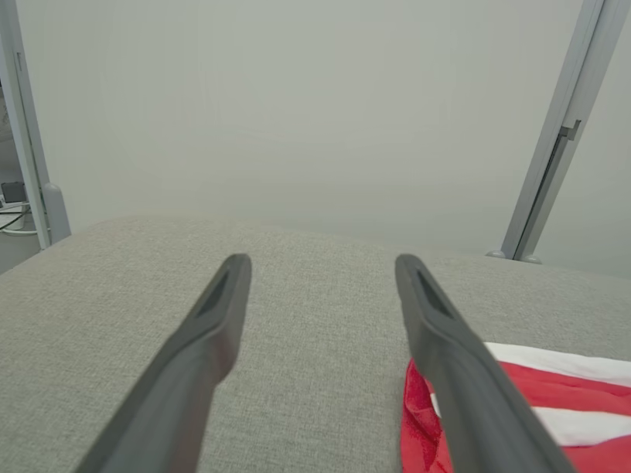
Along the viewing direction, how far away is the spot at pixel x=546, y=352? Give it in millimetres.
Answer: 267 millimetres, roughly.
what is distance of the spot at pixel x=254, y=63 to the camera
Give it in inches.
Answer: The depth is 26.7 inches.
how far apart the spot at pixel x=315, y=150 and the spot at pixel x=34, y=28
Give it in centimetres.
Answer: 58.4 centimetres or so.
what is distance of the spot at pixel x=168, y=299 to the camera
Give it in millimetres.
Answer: I'd estimate 325 millimetres.
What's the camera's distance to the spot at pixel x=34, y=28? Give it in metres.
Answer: Depth: 0.726 metres.
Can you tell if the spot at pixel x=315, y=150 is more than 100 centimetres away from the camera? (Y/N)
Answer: N
